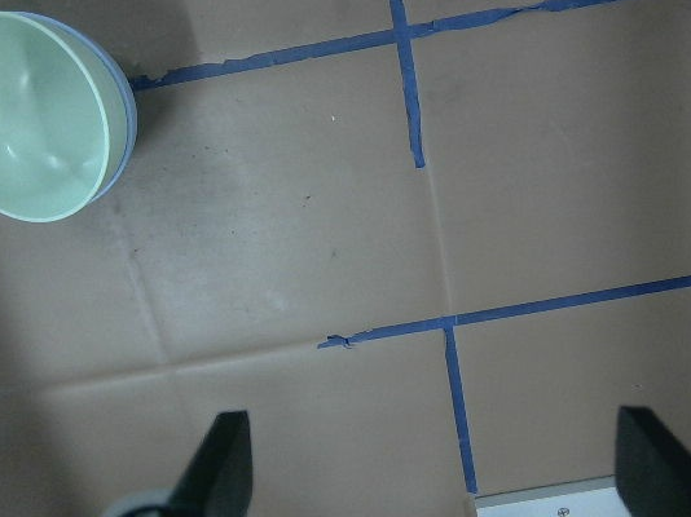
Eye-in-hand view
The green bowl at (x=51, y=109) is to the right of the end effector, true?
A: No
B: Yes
A
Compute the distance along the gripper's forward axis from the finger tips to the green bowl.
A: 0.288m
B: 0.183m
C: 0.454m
A
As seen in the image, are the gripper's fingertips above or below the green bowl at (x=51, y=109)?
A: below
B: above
A
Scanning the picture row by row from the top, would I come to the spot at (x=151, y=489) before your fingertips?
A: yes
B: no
B
